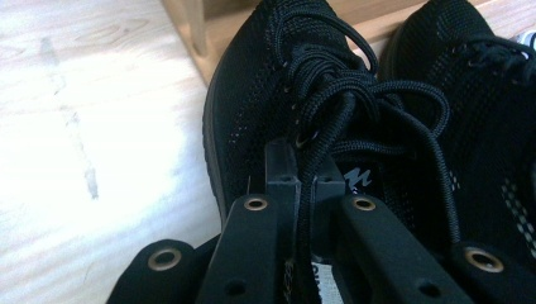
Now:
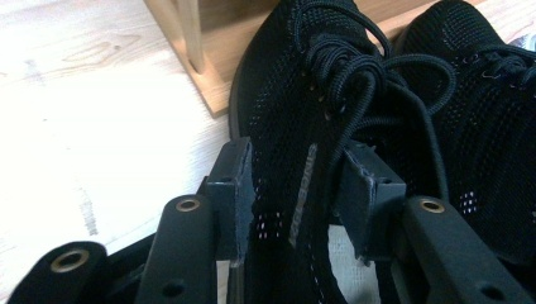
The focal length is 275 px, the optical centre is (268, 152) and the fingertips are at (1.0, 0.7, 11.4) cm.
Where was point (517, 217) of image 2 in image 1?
[489, 193]
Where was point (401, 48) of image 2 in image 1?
[397, 43]
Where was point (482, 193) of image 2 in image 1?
[459, 172]
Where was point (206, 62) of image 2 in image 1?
[209, 47]
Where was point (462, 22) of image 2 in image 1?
[455, 15]
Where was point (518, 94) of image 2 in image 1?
[499, 80]
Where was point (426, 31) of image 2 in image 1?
[422, 24]
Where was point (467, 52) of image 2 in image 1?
[456, 43]
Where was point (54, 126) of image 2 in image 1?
[65, 99]
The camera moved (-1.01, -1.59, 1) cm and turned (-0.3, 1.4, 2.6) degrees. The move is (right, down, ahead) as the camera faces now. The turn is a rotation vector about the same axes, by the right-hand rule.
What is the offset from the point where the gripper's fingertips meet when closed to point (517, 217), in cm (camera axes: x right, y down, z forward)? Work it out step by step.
In image 1: (489, 193)
Lens distortion: small
With the camera's turn undone = (489, 193) rotated by (0.3, -1.4, -2.6) degrees = (480, 181)
Disparity in x = 480 − 517 = -37 px
Pixels from centre = 480 − 268 = 212 px
Depth = (focal length × move right − pixels from centre × move ahead) ÷ disparity = (275 × (-1.01) − 212 × 1) ÷ (-37) = (-277.75 − 212) ÷ (-37) = -489.75 ÷ (-37) = 13.2 cm
Right of the camera = (x − centre x) × depth ÷ focal length = (517 − 268) × 13.2 ÷ 275 = 12.0 cm
Down from the camera = (y − centre y) × depth ÷ focal length = (217 − 152) × 13.2 ÷ 275 = 3.1 cm
From the fingertips = (right, down, depth) − fingertips = (12.0, 3.1, 13.2) − (1.0, 0.7, 11.4) = (11.0, 2.4, 1.8) cm
If I closed now, would that point be between the fingertips? no
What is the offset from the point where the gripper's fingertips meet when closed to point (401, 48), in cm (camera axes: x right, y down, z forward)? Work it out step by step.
In image 1: (397, 43)
Lens distortion: small
With the camera's turn undone = (397, 43) rotated by (0.3, -1.4, -2.6) degrees = (384, 37)
Disparity in x = 384 − 401 = -17 px
Pixels from centre = 384 − 268 = 116 px
Depth = (focal length × move right − pixels from centre × move ahead) ÷ disparity = (275 × (-1.01) − 116 × 1) ÷ (-17) = (-277.75 − 116) ÷ (-17) = -393.75 ÷ (-17) = 23.2 cm
Right of the camera = (x − centre x) × depth ÷ focal length = (401 − 268) × 23.2 ÷ 275 = 11.2 cm
Down from the camera = (y − centre y) × depth ÷ focal length = (48 − 152) × 23.2 ÷ 275 = -8.8 cm
From the fingertips = (right, down, depth) − fingertips = (11.2, -8.8, 23.2) − (1.0, 0.7, 11.4) = (10.2, -9.5, 11.8) cm
If I closed now, would that point be between the fingertips? no
